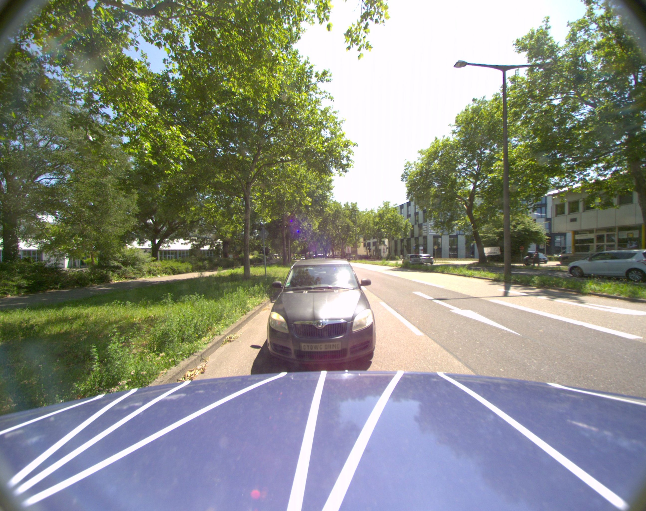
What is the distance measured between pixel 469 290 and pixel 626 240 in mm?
26221

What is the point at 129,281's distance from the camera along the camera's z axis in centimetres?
1433

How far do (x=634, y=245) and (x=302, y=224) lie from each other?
36854 mm

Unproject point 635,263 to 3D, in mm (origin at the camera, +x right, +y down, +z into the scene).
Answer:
(14394, 273, 10475)

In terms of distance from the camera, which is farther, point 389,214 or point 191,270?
point 389,214

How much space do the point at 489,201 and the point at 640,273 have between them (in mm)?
18525

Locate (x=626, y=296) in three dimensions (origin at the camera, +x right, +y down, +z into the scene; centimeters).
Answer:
(914, 117, 687)

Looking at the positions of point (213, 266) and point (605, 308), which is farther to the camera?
point (213, 266)

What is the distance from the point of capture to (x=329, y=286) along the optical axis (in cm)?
488

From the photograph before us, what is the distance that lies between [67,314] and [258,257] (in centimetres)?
4980

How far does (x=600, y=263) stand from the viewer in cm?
1185

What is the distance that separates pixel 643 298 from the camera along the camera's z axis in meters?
6.51

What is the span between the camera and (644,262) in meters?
10.2

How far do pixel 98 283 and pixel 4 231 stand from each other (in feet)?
12.8

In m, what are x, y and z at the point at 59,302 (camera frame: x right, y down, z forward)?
(-9.66, 1.62, 8.26)

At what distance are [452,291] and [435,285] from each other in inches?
68.2

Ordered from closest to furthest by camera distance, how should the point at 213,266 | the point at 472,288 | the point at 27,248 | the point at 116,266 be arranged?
the point at 472,288
the point at 116,266
the point at 27,248
the point at 213,266

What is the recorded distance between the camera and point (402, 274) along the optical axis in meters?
17.7

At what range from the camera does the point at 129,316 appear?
19.3ft

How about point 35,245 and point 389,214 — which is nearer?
point 35,245

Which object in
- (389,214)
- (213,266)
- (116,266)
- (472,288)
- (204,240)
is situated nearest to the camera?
(472,288)

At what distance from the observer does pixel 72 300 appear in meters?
8.73

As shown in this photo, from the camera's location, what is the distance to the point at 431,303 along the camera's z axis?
7.46 m
